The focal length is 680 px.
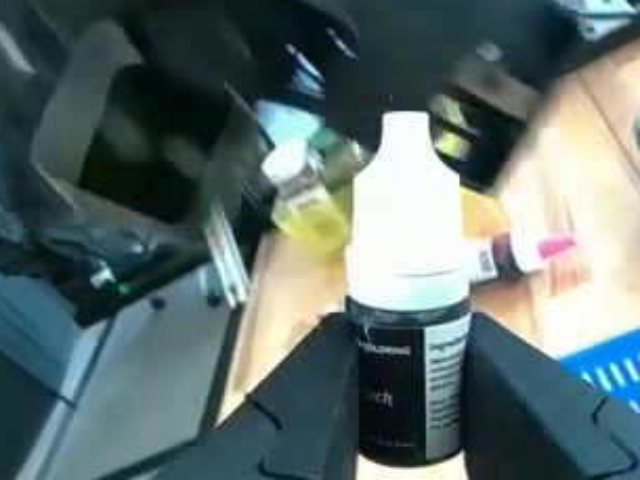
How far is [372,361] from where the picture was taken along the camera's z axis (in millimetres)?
92

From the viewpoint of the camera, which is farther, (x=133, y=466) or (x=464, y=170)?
(x=133, y=466)

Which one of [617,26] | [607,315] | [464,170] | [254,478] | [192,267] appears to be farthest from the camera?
[192,267]

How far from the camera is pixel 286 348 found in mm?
586

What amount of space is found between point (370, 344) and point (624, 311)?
358mm

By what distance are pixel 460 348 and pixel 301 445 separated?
35mm

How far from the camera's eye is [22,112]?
0.163 m

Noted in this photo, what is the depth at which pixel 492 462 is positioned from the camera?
0.084m

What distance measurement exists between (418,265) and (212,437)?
0.115ft

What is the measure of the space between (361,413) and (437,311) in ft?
0.060

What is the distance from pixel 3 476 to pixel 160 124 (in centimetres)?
267.8

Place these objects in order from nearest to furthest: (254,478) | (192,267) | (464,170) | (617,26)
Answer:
(254,478), (464,170), (617,26), (192,267)

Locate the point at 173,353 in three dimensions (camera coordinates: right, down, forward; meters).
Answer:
(-0.550, 0.428, 2.625)

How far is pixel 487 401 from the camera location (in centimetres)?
8.4

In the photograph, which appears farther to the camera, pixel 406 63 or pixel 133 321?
pixel 133 321

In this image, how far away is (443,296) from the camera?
8.9cm

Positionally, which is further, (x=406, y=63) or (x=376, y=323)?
(x=406, y=63)

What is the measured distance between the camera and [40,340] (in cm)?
291.9

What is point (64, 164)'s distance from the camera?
0.169 metres

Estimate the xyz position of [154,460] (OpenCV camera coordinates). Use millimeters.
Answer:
(-515, 691, 2176)

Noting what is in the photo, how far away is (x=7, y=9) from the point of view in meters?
0.154

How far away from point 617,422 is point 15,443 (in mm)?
2853

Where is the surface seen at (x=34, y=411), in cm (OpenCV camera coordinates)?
(-110.6, 67.0, 272.0)
